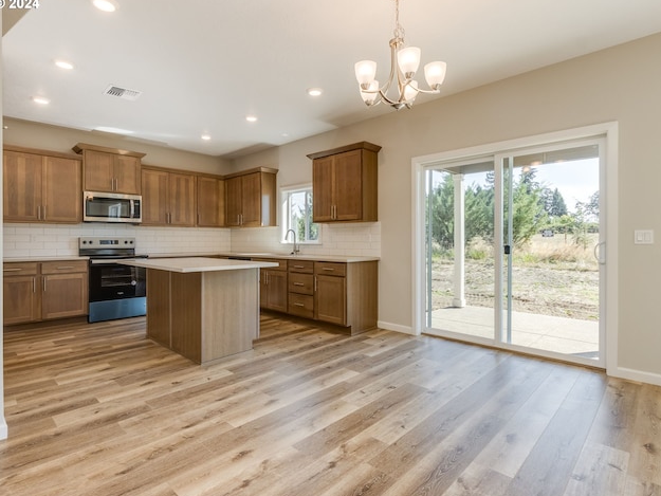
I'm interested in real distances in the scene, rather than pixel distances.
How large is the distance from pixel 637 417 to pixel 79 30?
4711mm

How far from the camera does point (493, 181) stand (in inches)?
151

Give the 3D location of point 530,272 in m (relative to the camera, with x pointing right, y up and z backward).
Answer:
(1.98, -0.24, -3.63)

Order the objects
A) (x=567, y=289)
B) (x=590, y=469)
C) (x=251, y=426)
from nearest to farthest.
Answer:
(x=590, y=469) < (x=251, y=426) < (x=567, y=289)

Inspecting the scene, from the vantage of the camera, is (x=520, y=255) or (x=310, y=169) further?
(x=310, y=169)

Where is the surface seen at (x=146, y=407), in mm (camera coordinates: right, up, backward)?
(-1237, -1074, -2465)

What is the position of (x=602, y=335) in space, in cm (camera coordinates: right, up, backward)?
(236, -76, -319)

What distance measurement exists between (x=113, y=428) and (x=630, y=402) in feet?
11.1

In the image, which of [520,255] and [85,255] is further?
[85,255]

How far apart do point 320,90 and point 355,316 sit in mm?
2591

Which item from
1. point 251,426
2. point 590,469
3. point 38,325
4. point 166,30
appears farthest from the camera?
point 38,325

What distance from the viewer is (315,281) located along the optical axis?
471 cm

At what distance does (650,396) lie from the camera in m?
2.65

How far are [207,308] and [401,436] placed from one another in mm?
1969

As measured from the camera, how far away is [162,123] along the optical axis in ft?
16.3

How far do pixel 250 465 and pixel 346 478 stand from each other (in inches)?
19.2

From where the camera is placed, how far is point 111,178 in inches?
208

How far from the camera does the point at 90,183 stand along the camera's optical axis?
5102 mm

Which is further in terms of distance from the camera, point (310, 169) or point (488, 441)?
point (310, 169)

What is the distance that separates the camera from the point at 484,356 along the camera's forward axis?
354 centimetres

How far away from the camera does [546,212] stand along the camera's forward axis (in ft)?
11.6

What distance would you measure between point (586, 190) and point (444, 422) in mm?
2463

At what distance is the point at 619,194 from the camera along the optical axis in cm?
299
